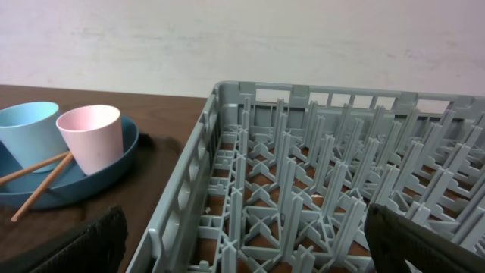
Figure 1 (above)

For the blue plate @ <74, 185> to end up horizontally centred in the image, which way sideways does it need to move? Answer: right
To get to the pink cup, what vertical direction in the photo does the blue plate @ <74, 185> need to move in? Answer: up
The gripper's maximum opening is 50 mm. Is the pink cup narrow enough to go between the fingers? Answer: no
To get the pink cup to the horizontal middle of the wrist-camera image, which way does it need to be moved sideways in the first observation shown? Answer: right
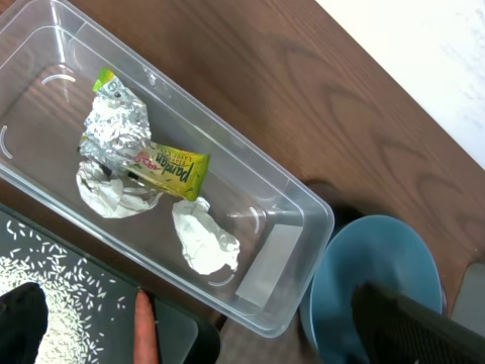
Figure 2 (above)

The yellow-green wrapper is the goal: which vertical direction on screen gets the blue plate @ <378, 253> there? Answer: up
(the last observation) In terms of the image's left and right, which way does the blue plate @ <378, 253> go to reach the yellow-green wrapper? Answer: left
